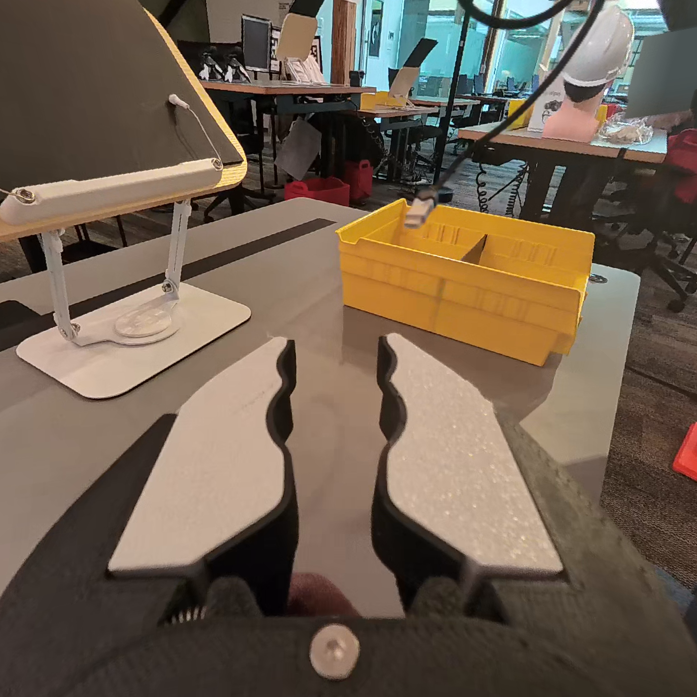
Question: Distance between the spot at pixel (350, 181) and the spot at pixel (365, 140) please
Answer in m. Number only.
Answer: 0.34

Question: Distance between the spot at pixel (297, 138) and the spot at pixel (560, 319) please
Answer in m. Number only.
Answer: 3.75

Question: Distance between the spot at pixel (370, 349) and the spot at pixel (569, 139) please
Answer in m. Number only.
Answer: 1.60

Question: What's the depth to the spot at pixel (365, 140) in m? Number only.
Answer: 3.50

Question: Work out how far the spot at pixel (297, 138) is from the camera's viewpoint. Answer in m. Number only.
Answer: 3.64

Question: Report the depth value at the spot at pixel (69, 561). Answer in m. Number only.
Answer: 0.06

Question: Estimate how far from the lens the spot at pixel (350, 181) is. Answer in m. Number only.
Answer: 3.69

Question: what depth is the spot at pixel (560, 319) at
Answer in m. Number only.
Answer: 0.42

